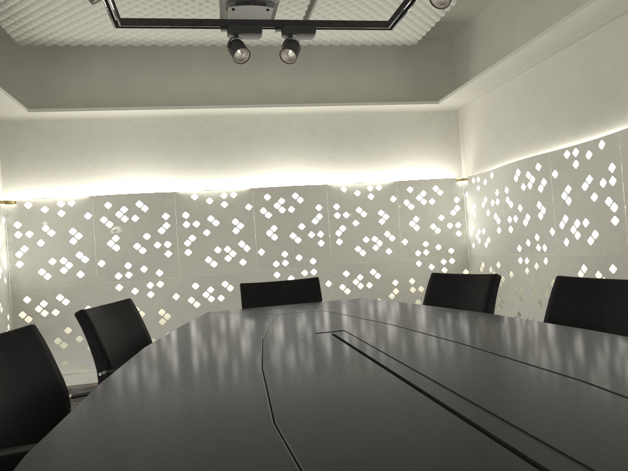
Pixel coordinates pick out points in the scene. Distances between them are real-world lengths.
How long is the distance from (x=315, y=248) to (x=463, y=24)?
7.34ft

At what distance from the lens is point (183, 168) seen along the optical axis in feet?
14.2

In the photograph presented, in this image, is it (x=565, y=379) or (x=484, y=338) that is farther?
(x=484, y=338)

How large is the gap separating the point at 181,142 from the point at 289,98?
3.15 feet

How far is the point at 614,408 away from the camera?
30.4 inches

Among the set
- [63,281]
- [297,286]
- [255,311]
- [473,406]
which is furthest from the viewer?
[63,281]

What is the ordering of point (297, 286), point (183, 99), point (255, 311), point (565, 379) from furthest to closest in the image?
1. point (183, 99)
2. point (297, 286)
3. point (255, 311)
4. point (565, 379)

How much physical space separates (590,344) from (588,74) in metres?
2.48

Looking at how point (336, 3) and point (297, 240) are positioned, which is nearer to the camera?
point (336, 3)

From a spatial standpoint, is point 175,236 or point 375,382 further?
point 175,236

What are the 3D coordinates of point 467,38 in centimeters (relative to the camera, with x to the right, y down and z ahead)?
(128, -164, 452)

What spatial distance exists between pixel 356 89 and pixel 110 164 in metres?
2.09

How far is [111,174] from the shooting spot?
421 centimetres

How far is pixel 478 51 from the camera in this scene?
4360 millimetres

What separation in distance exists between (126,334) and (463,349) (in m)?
1.39

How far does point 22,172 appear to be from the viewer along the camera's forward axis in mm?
4091

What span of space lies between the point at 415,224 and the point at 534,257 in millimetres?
1071

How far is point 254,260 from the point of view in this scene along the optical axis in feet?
14.0

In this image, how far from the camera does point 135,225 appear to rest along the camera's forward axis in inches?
161

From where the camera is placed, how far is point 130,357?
208 centimetres

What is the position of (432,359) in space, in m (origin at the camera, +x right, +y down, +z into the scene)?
(0.26, 0.27, 1.17)

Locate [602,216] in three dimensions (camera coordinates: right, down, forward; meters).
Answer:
(1.60, -0.10, 3.01)

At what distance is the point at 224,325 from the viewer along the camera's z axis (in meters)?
1.94
